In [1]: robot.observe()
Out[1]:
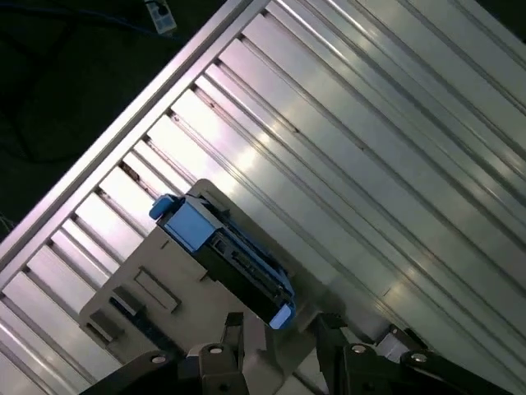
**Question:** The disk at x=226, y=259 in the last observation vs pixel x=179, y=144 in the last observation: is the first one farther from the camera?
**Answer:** No.

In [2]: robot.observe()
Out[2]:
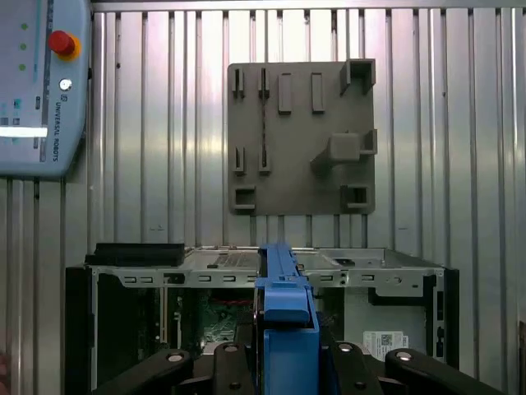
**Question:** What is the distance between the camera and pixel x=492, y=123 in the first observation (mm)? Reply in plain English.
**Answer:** Looking through the camera, pixel x=492, y=123 in the first observation is about 376 mm away.

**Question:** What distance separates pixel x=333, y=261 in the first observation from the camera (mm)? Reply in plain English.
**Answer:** Judging by eye, pixel x=333, y=261 in the first observation is 368 mm from the camera.

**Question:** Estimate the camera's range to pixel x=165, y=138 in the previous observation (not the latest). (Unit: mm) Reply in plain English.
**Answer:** The distance between the camera and pixel x=165, y=138 in the previous observation (not the latest) comes out to 370 mm.

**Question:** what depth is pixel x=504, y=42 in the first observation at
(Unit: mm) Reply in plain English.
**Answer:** Seen from the camera, pixel x=504, y=42 in the first observation lies at a depth of 375 mm.

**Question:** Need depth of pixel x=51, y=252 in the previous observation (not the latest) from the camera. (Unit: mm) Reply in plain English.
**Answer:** The distance between the camera and pixel x=51, y=252 in the previous observation (not the latest) comes out to 363 mm.

